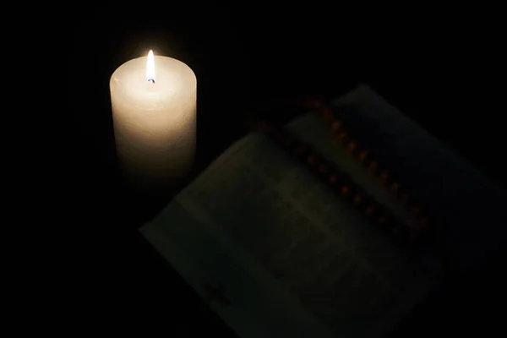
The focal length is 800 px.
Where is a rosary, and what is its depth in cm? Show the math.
Pixel: (346, 180)
Opposite edges: (256, 121), (425, 236)
Size in the image = sqrt((425 - 256)^2 + (236 - 121)^2) = 204 px
True size ≈ 15.8 cm
Distance from the camera = focal length * true size / size in the image = 800 * 15.8 / 204 = 62.0 cm
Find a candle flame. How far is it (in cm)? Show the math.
Pixel: (150, 68)
Opposite edges: (150, 50), (150, 81)
Size in the image = 81 - 50 = 31 px
True size ≈ 2.5 cm
Distance from the camera = focal length * true size / size in the image = 800 * 2.5 / 31 = 64.5 cm
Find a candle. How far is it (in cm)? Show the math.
Pixel: (155, 118)
Opposite edges: (149, 51), (156, 184)
Size in the image = sqrt((156 - 149)^2 + (184 - 51)^2) = 133 px
True size ≈ 10.8 cm
Distance from the camera = focal length * true size / size in the image = 800 * 10.8 / 133 = 65.0 cm
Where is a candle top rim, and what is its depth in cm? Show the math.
Pixel: (157, 91)
Opposite edges: (110, 85), (196, 82)
Size in the image = sqrt((196 - 110)^2 + (85 - 82)^2) = 86 px
True size ≈ 6.9 cm
Distance from the camera = focal length * true size / size in the image = 800 * 6.9 / 86 = 64.2 cm
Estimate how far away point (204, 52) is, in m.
0.834
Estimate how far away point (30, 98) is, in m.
0.777
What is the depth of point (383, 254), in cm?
58.8
